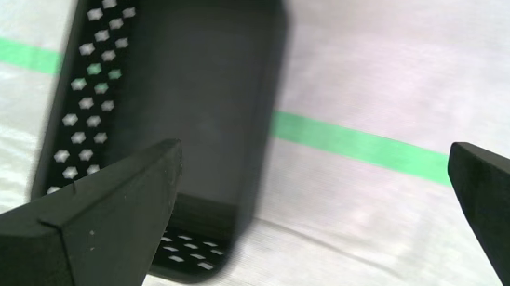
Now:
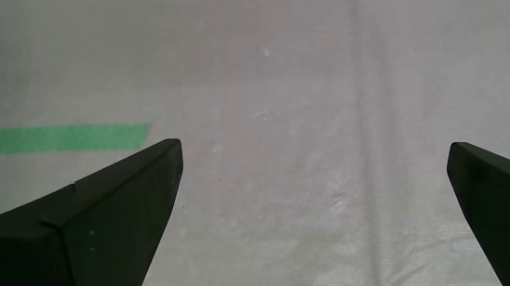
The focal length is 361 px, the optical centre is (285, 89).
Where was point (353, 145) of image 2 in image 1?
out of view
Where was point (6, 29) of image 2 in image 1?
[337, 11]
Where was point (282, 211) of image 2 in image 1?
out of view
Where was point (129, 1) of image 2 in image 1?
[483, 12]
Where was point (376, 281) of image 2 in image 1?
out of view
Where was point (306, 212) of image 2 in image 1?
out of view
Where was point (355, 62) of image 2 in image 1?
out of view
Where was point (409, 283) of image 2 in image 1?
out of view
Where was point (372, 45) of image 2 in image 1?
out of view
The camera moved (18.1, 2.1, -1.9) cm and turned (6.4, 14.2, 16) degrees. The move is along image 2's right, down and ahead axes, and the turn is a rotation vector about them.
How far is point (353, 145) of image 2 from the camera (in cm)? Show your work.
Same point in image 1: out of view, so can't triangulate
Depth: about 27.4 cm
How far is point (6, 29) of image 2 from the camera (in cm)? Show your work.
Same point in image 1: (337, 11)
Lens distortion: small
Without the rotation = (337, 11) rotated by (-6.4, -14.2, -16) degrees = (230, 53)
Disparity in x = 230 - 6 = 224 px
Pixels from centre = 230 - 285 = -55 px
Depth = (focal length * move right - pixels from centre * move ahead) / disparity = (361 * 18.1 - (-55) * (-1.9)) / 224 = (6534.1 - 104.5) / 224 = 6429.6 / 224 = 28.7 cm
